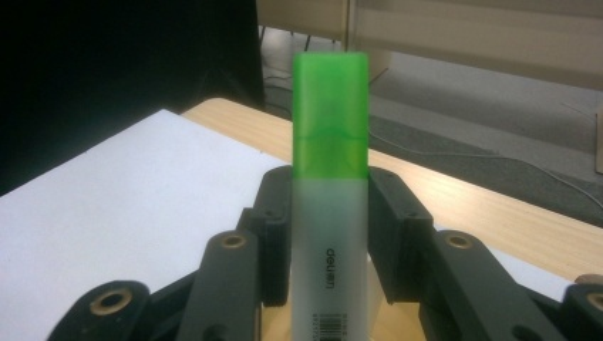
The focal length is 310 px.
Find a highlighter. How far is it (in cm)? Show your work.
Location: (330, 112)
Edge pixels: (293, 196), (366, 196)
Span in the image = 366 - 293 = 73 px
True span ~ 1.9 cm
Distance from the camera = focal length * true span / span in the image = 310 * 1.9 / 73 = 8.1 cm
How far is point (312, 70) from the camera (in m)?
0.08
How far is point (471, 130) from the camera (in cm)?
156.8
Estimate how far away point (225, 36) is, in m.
1.21
